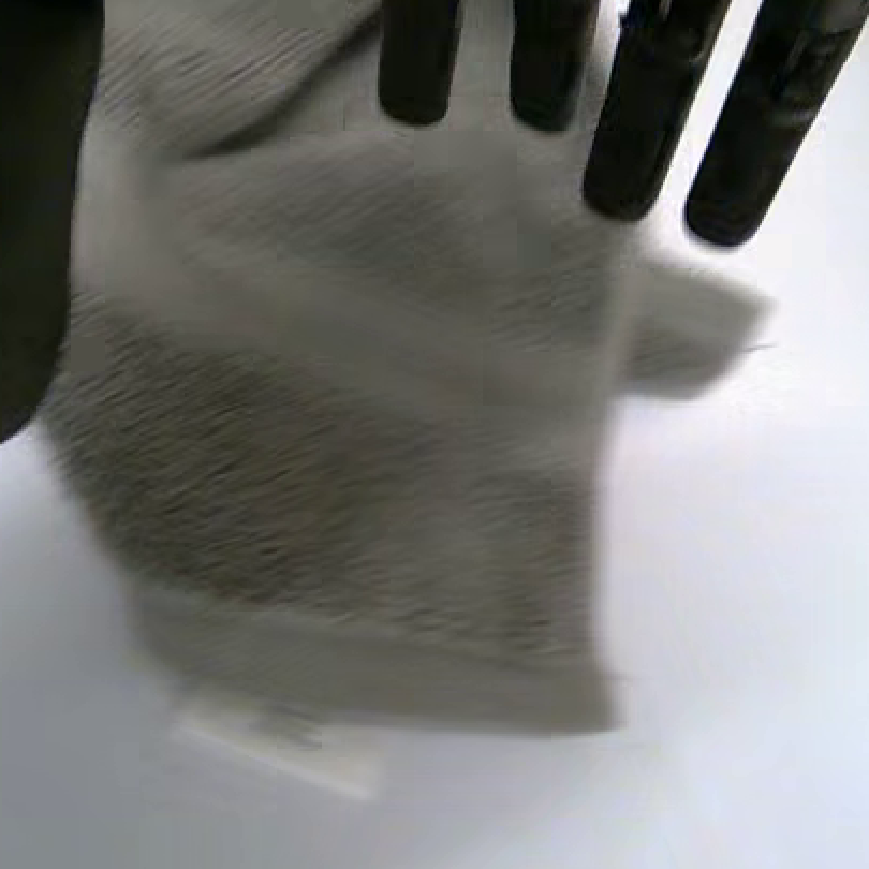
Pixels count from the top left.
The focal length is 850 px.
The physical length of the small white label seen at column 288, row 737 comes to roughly 5 centimeters.
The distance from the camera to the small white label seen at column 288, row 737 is 19 centimeters.
